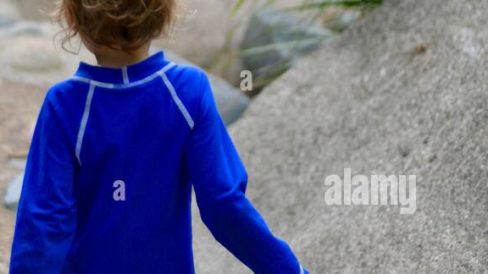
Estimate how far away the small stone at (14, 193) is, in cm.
403.1
